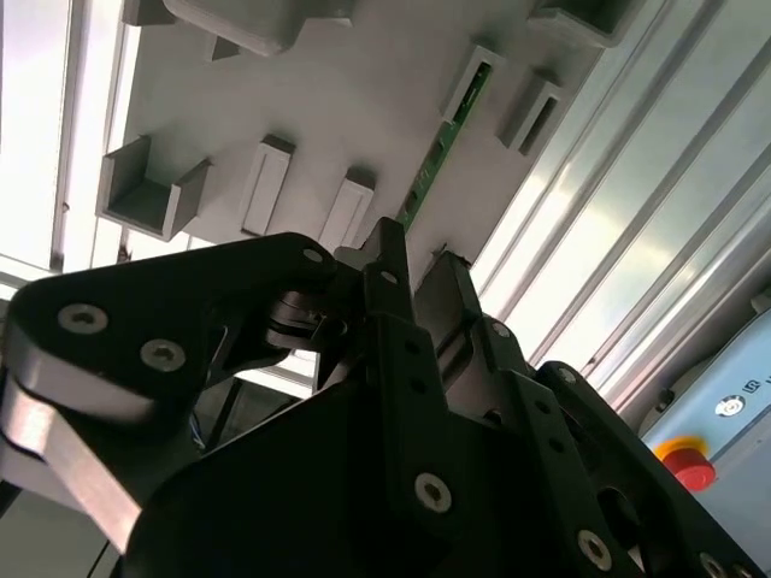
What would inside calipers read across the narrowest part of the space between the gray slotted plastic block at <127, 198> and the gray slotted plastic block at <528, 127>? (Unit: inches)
6
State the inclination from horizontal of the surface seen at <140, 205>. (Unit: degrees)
84
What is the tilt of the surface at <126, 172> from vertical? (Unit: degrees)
3
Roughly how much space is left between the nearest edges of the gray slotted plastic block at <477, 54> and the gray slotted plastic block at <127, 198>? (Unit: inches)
5
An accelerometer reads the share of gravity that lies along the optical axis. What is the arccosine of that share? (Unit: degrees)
31
